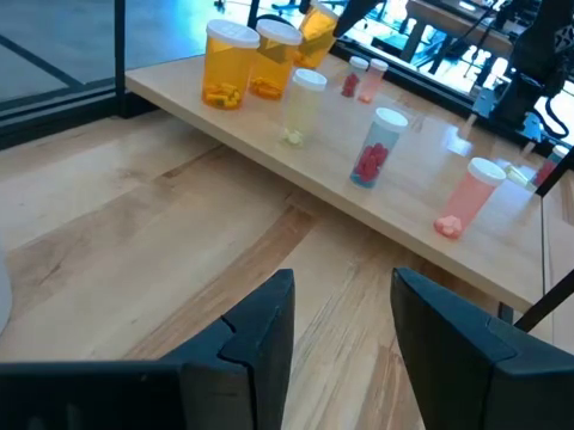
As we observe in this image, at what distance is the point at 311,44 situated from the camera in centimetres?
40.8

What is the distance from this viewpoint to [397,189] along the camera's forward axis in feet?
1.084

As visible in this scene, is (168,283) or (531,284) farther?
(531,284)

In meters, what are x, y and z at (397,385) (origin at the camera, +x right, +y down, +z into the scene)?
(0.070, 0.107, 0.237)

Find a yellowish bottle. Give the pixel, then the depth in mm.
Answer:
[304, 102], 310 mm

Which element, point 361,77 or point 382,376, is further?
point 361,77

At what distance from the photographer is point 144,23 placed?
275.7 centimetres

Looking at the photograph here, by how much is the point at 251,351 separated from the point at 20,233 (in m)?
0.252

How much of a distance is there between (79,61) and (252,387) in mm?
2688

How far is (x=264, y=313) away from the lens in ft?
0.250

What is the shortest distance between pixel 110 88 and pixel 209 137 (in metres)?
0.104

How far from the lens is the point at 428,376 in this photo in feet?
0.259

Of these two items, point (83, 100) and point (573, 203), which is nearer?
point (83, 100)

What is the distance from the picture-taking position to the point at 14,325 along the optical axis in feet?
0.683

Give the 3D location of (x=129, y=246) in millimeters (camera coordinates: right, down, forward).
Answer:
(-106, 22, 268)

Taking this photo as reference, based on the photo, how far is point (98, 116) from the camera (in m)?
0.371

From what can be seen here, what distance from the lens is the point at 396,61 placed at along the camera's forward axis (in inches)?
30.04

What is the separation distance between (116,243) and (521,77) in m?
0.660
